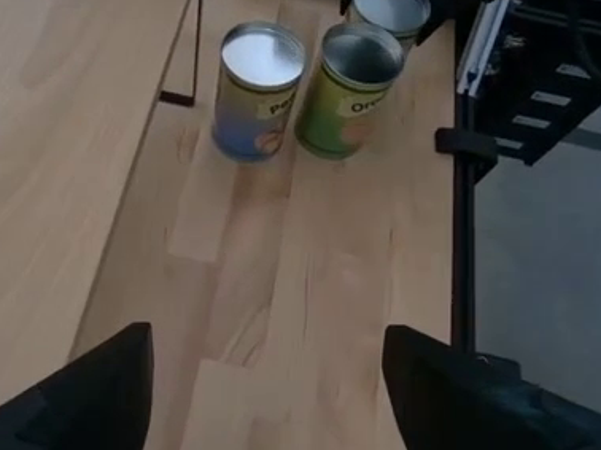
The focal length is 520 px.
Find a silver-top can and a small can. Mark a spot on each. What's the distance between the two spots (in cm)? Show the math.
Silver-top can: pixel (391, 5), depth ≈ 43.5 cm
Small can: pixel (261, 50), depth ≈ 40.0 cm
Difference in the image plane ≈ 12.5 cm
Depth difference = 43.5 - 40.0 = 3.5 cm
Total distance = sqrt(difference in the image plane^2 + depth difference^2) = sqrt(12.5^2 + 3.5^2) = 13.0 cm
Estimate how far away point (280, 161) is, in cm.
47.4
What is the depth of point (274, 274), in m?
0.429
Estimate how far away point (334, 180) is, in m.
0.472
